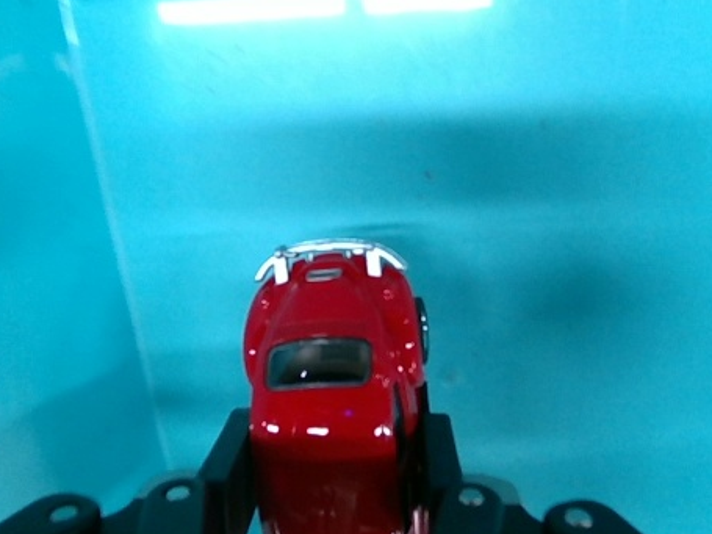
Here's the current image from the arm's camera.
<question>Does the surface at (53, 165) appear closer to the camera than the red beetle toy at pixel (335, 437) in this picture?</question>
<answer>no</answer>
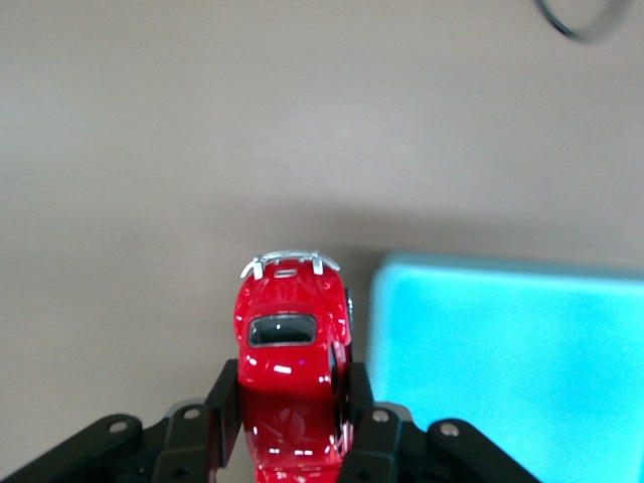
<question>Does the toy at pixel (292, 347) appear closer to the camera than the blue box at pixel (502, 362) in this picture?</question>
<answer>yes</answer>
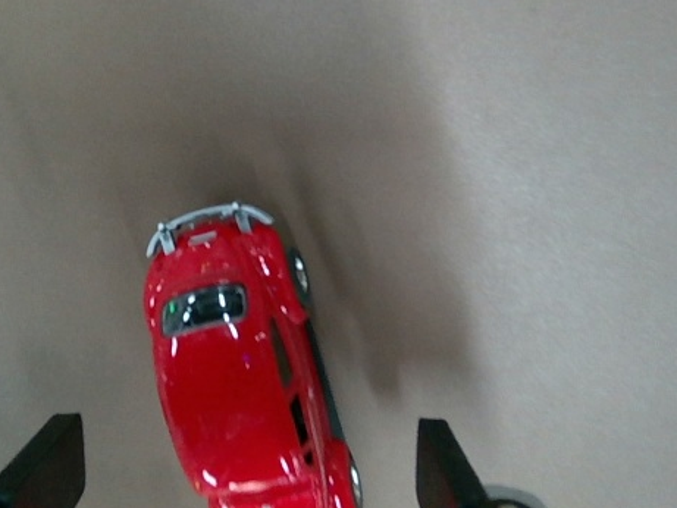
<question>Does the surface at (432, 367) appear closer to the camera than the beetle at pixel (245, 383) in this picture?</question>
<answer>no</answer>
